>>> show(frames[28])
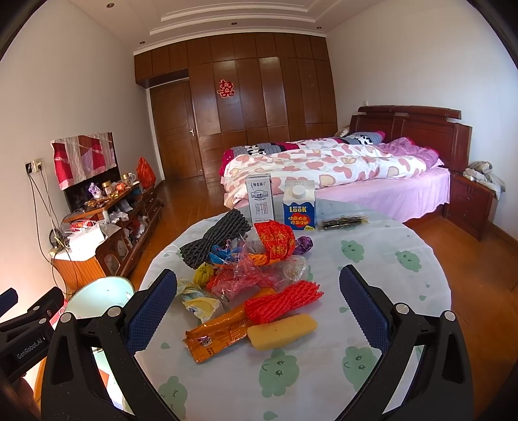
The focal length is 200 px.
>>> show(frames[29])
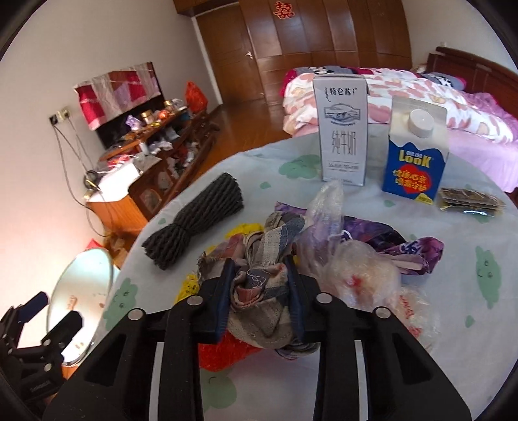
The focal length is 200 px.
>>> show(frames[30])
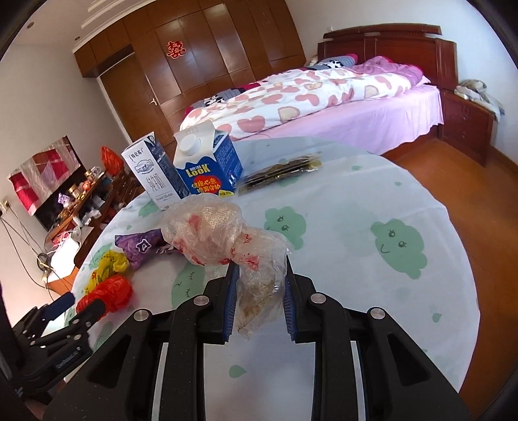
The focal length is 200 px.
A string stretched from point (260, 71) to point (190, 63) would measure 116 cm.
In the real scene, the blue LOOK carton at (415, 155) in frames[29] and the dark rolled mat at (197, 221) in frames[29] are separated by 24 cm, point to point.
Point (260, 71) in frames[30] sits 275 cm from the camera.
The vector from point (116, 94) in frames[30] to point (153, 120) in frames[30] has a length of 102 cm.
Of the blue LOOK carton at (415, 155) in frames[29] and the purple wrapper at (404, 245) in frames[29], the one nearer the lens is the purple wrapper.
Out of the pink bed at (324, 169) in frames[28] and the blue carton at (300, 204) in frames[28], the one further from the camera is the pink bed.
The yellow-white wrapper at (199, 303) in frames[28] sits 24 cm from the camera.
